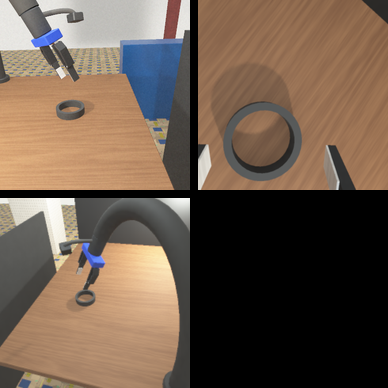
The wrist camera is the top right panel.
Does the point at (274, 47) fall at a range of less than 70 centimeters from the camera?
yes

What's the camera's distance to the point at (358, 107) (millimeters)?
Close to 315 millimeters.

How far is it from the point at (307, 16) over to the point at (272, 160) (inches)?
They're about 7.8 inches apart.

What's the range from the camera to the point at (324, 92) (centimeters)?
Close to 30.1 centimeters.

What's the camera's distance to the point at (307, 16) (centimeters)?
29.2 centimeters or so.

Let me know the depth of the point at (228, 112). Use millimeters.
About 269 millimeters from the camera.

